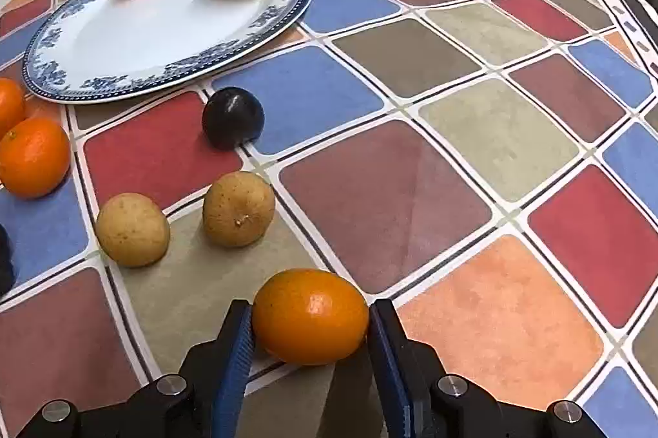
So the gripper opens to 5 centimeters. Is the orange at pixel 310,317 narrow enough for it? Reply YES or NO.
YES.

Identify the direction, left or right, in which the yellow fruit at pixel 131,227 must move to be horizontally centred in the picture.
Right.

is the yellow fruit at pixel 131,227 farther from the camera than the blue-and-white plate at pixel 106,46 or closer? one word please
Closer.

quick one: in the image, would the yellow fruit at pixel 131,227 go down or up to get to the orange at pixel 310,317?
Down.

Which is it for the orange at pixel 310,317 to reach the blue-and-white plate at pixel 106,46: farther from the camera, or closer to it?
Farther.

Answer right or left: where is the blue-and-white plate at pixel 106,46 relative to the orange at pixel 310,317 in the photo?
Left.

